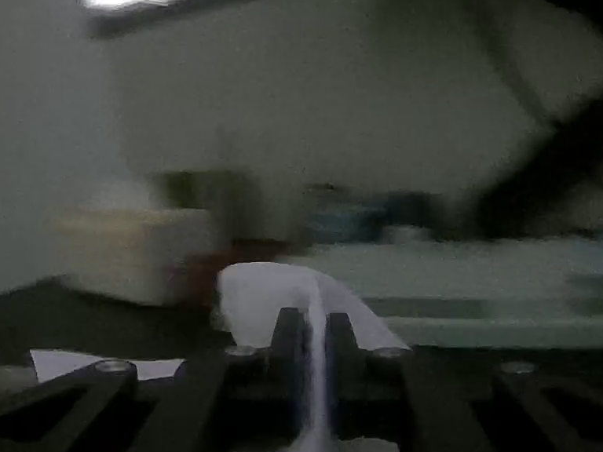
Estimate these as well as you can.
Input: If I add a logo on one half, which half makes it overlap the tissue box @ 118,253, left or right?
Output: Left.
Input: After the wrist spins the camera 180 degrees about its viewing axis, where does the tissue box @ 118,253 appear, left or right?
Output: Right.
